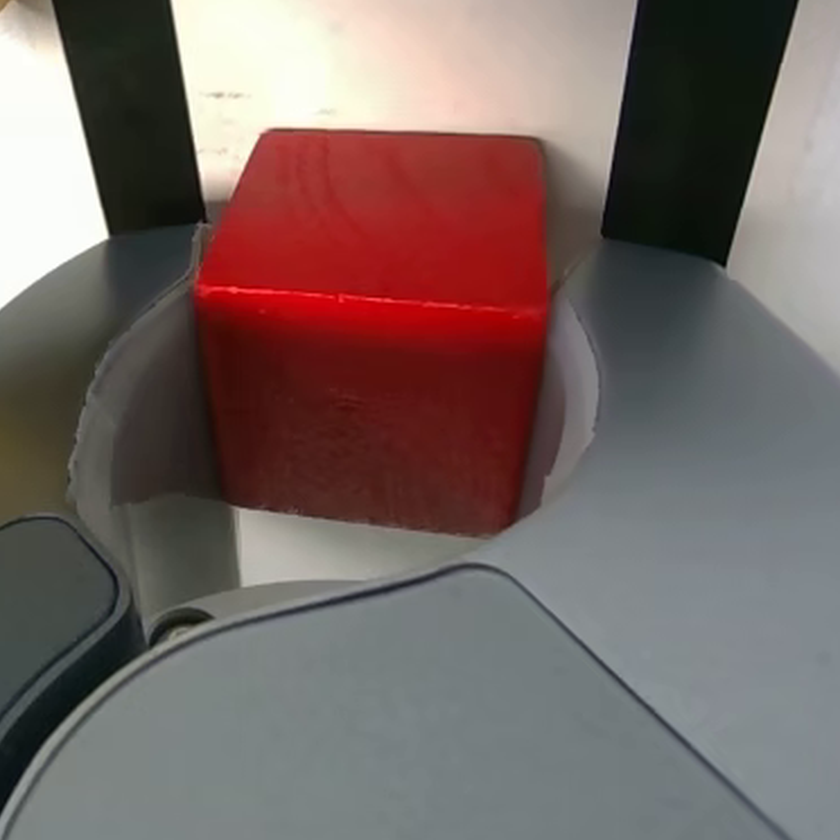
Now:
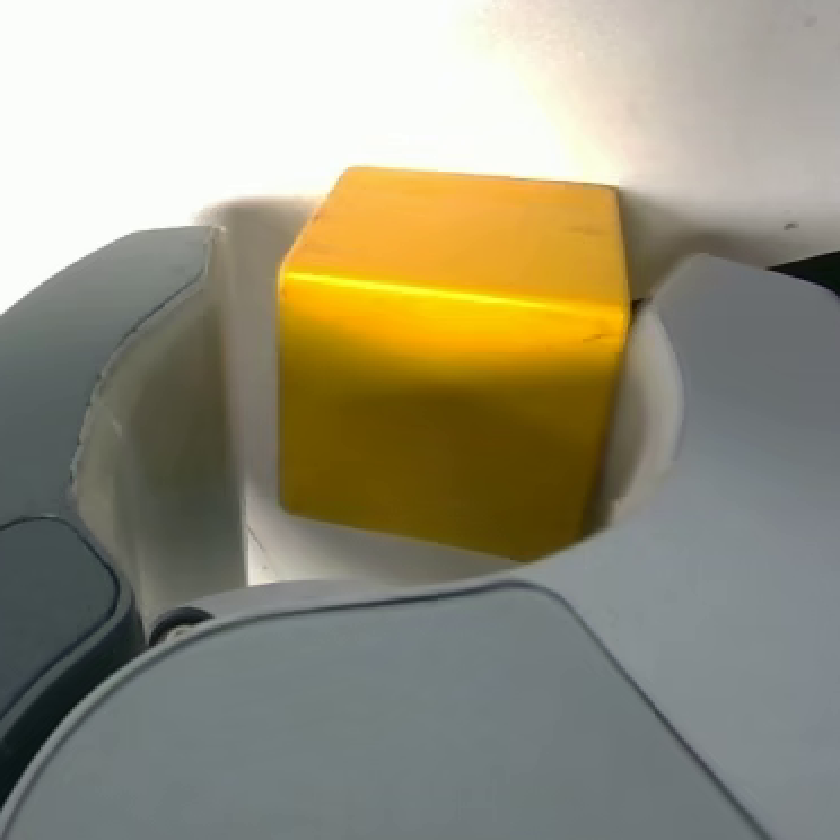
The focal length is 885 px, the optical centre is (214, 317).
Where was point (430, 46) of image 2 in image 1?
out of view
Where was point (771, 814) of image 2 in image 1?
on the gripper
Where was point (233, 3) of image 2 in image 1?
out of view
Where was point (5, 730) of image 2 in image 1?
on the gripper
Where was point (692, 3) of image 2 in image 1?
out of view
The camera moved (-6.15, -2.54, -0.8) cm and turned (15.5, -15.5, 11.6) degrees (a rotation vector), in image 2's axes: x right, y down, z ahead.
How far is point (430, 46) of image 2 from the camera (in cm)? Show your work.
Match in image 1: out of view, so can't triangulate
Estimated depth ≈ 12.9 cm
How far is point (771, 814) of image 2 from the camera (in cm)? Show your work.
Match in image 1: it moves with the camera, so can't triangulate
Estimated depth ≈ 4.8 cm
